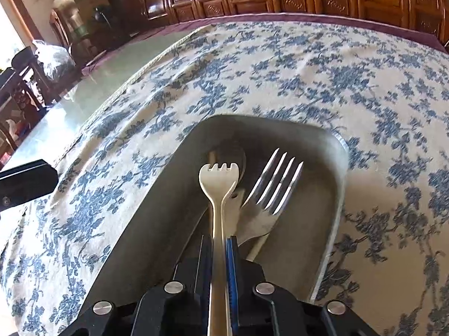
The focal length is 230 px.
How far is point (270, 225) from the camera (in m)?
0.146
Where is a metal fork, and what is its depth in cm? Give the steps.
Location: (266, 202)
Opposite edges: (251, 192), (283, 210)
Size in pixels = √((283 − 251)² + (210 − 192)²) = 37 px
Actual size ≈ 2.6 cm
Distance from the camera = focal length × actual size ÷ size in pixels = 230 × 2.6 ÷ 37 = 16.2 cm
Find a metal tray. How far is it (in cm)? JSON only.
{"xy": [293, 257], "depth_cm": 15.5}
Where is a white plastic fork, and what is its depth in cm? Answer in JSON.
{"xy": [219, 182], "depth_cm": 15.9}
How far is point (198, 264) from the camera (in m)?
0.097
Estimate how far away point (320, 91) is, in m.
0.253
